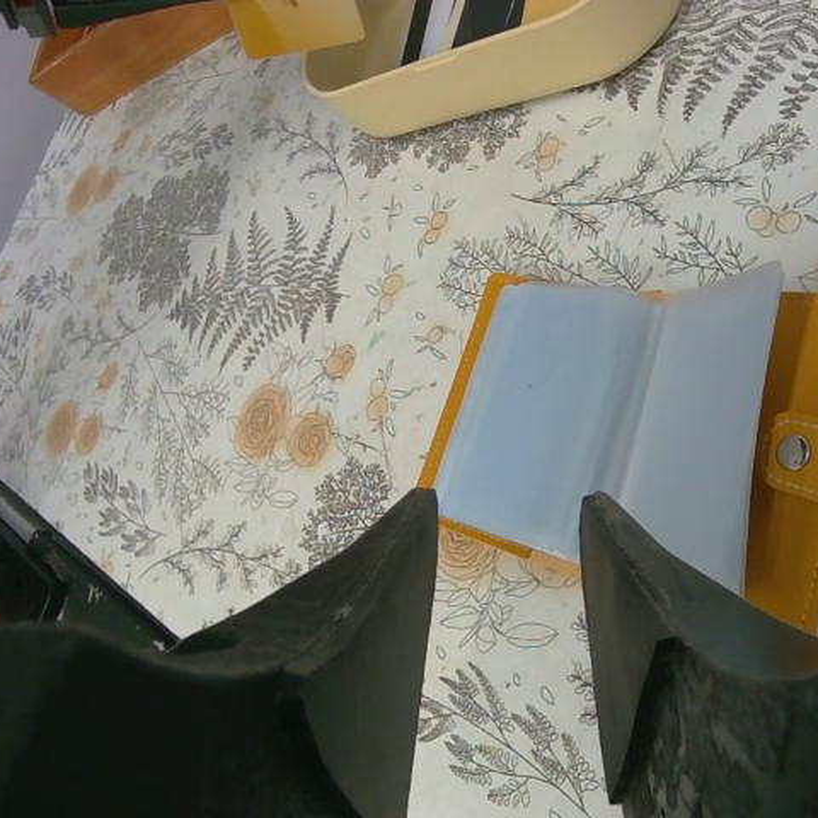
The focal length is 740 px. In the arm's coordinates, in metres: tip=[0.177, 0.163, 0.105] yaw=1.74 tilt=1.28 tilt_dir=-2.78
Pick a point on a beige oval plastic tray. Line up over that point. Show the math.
Beige oval plastic tray: at (576, 46)
Where the gripper would land: (695, 569)
Gap right in the image: about -0.017 m
Gap up in the image: about 0.201 m
Image right, in the arm's axes = (cos(yaw), sin(yaw)) = (cos(1.74), sin(1.74)) = (-0.168, 0.986)
Image up, in the arm's axes = (-sin(yaw), cos(yaw)) = (-0.986, -0.168)
Move = gap right * image right + gap up * image up = -0.017 * (-0.168, 0.986) + 0.201 * (-0.986, -0.168) = (-0.195, -0.051) m
Goal = tip + move = (0.177, 0.163) + (-0.195, -0.051) = (-0.018, 0.112) m
Distance to move = sqrt((-0.195)^2 + (-0.051)^2) = 0.202 m
Already lined up (within 0.02 m)? 0.202 >= 0.02, so no
